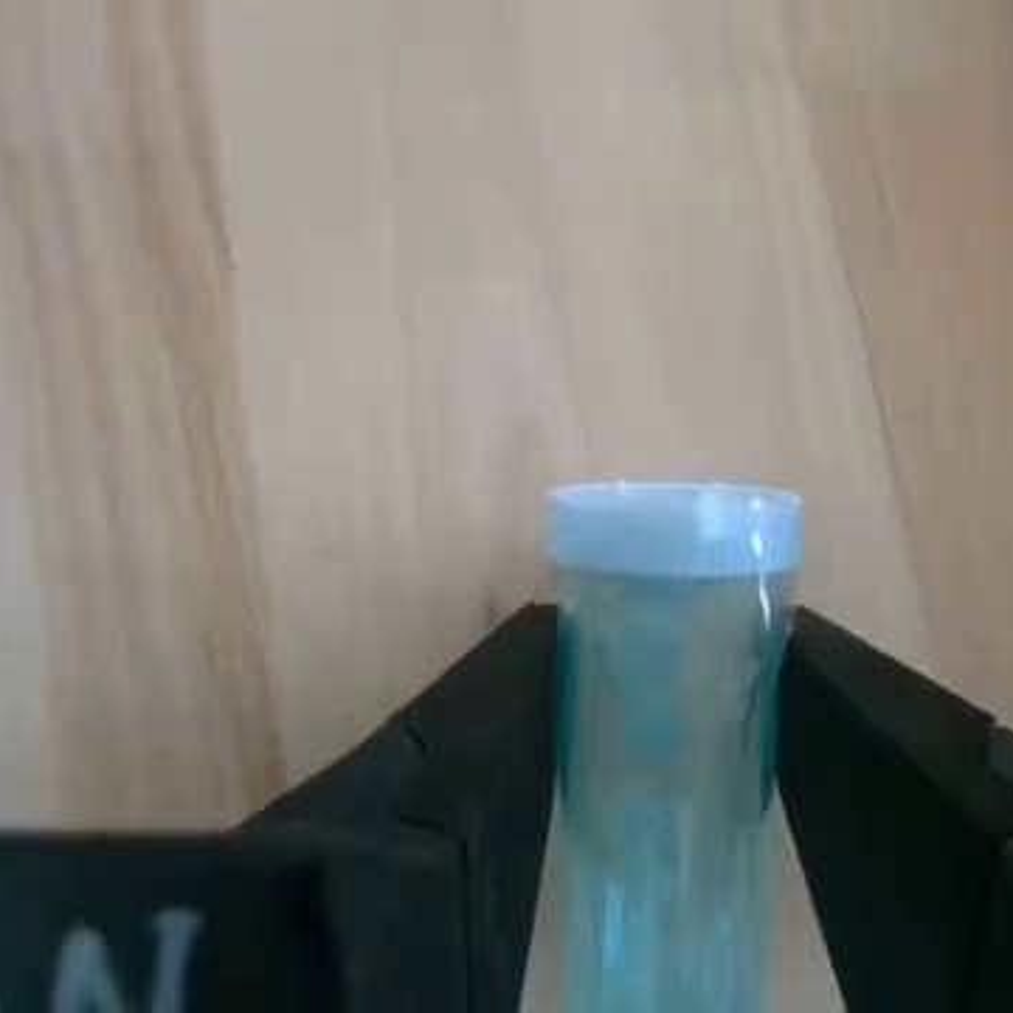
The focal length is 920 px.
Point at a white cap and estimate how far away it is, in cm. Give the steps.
Position in the image: (640, 530)
Edges: (550, 524), (797, 535)
Size in the image = sqrt((797 - 550)^2 + (535 - 524)^2) = 247 px
Real size ≈ 2.5 cm
Distance = focal length * real size / size in the image = 920 * 2.5 / 247 = 9.3 cm
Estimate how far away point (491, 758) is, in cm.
6.9
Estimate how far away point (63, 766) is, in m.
0.111
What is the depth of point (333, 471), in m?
0.124
